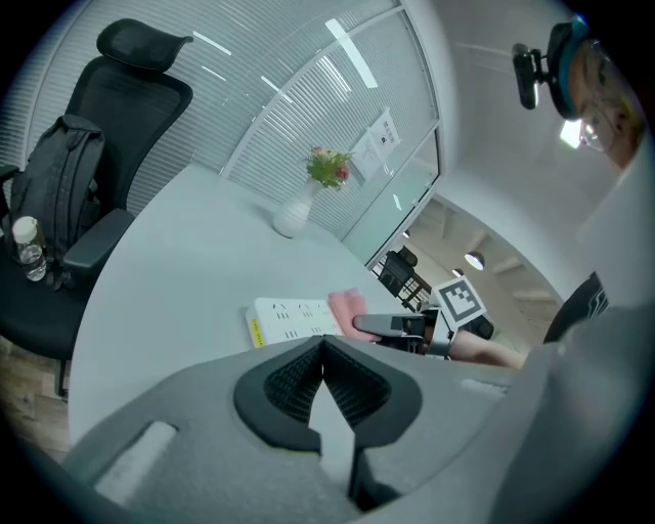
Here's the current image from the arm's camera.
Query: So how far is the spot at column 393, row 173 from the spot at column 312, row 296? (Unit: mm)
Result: Around 1478 mm.
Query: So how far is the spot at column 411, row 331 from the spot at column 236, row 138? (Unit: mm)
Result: Around 912 mm.
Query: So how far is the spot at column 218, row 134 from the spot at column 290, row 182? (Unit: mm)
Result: Around 450 mm.
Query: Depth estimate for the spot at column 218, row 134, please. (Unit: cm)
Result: The spot at column 218, row 134 sits about 47.9 cm away.
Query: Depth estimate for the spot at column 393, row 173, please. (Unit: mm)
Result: It's roughly 1288 mm from the lens.
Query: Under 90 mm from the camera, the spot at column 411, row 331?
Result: Nope.
